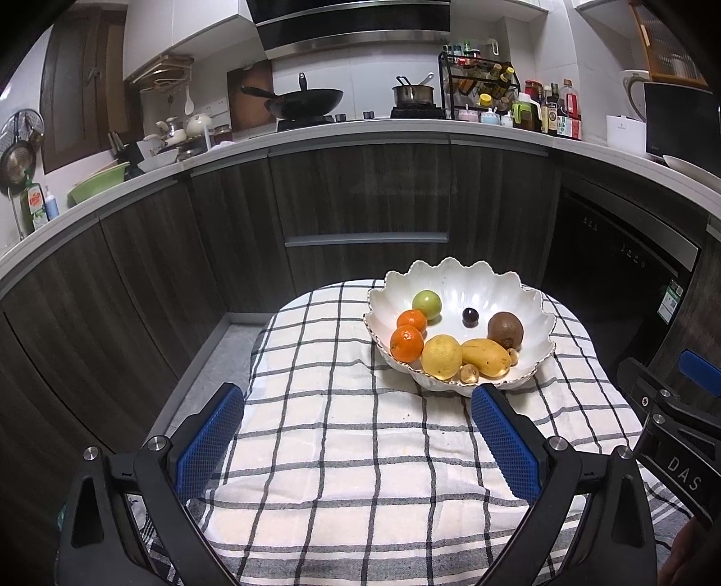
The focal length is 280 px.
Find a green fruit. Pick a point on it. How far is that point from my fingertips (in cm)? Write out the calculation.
Where the fingertips would meet: pixel (356, 378), depth ~ 13.1 cm
Green fruit: pixel (426, 304), depth ~ 42.9 cm
Ahead = object depth - fingertip depth = 42.9 - 13.1 = 29.8 cm
Right of the fingertips ~ 11.0 cm
Down from the fingertips ~ -3.7 cm
Straight-line distance = sqrt(ahead**2 + right**2 + down**2) = sqrt(29.8**2 + 11.0**2 + (-3.7)**2) = 32.0 cm
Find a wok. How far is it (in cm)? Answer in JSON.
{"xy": [307, 102], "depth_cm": 83.1}
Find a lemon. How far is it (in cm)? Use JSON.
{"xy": [442, 356], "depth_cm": 32.5}
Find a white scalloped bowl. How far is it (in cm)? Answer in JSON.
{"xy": [478, 282], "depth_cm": 47.3}
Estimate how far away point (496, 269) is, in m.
0.955
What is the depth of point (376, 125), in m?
0.706
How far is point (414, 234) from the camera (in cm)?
92.7
